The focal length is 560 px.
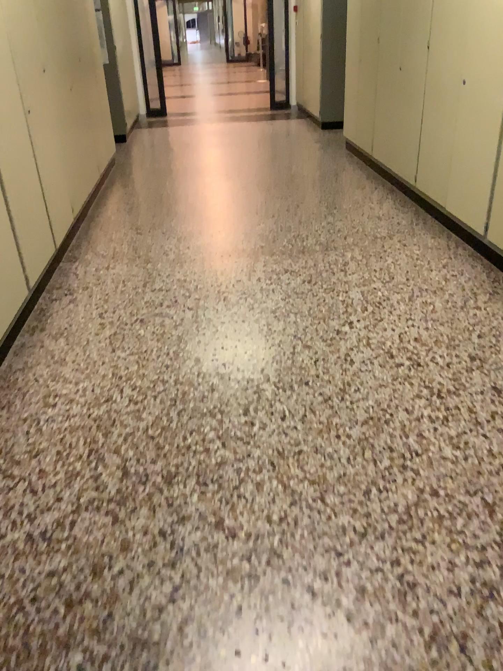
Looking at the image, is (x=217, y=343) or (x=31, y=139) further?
(x=31, y=139)

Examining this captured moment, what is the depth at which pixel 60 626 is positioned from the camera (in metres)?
1.44

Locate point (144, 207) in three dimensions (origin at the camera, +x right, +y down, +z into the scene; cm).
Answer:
(-90, -102, 472)

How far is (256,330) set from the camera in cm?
278

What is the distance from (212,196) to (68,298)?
2.06 meters

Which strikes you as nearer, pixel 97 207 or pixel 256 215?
pixel 256 215

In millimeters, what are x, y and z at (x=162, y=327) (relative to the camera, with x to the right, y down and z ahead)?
(-449, -3, 2846)

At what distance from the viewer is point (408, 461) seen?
193 centimetres

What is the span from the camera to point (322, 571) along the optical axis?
156 centimetres

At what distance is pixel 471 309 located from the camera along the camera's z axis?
289 centimetres

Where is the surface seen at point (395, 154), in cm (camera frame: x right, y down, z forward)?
(121, -145, 464)

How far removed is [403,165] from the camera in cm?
449

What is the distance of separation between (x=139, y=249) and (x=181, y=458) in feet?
7.27

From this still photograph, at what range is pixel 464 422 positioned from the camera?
2098 mm

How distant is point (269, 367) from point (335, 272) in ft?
3.64

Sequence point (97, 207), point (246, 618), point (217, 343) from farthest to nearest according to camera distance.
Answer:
point (97, 207), point (217, 343), point (246, 618)

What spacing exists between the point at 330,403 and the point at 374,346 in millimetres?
503

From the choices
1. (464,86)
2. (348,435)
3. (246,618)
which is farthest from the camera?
(464,86)

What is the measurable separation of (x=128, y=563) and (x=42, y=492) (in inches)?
17.8

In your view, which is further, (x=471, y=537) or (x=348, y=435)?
(x=348, y=435)

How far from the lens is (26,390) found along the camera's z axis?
2.40 m

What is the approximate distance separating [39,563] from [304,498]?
2.68 ft

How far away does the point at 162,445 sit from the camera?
205cm
